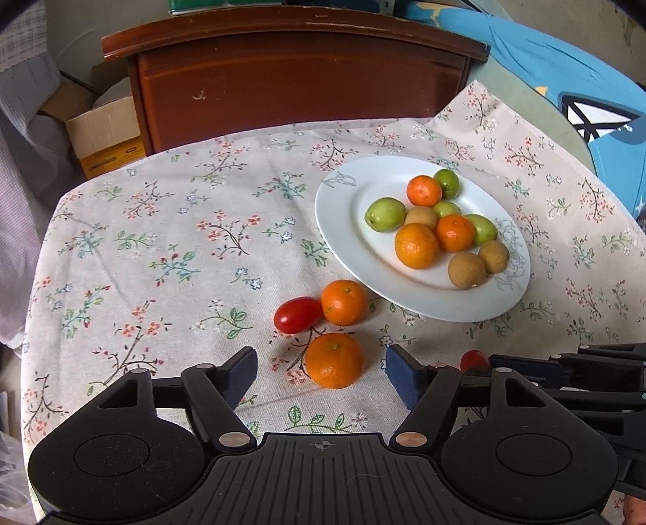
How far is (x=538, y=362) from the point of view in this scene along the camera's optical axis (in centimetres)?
13.8

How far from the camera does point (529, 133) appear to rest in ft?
0.951

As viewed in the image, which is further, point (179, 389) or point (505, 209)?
point (505, 209)

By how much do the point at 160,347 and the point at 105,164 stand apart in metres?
0.393

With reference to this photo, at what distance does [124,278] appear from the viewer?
20.0 centimetres

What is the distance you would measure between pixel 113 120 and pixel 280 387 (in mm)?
438

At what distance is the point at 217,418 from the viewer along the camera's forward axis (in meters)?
0.068

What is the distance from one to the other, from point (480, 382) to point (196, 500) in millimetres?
89

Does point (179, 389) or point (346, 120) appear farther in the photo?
point (346, 120)

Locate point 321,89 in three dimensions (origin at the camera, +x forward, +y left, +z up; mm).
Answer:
(312, 3, 229)

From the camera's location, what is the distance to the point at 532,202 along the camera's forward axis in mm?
319

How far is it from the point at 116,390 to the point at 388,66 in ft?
1.353

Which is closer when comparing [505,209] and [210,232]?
[210,232]

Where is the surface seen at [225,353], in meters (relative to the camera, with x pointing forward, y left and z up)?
(0.175, 0.061, -0.046)

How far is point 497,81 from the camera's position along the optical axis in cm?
31.9

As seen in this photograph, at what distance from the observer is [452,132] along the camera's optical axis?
39.1 cm

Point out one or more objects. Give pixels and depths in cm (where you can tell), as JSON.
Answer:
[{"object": "dark wooden cabinet", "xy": [299, 77], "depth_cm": 28.8}, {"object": "red cherry tomato", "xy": [298, 315], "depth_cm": 18.0}, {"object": "white plate", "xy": [343, 210], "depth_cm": 24.9}, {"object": "floral tablecloth", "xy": [162, 242], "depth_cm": 22.5}, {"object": "blue cushion", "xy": [565, 69]}]

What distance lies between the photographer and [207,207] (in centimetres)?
25.6
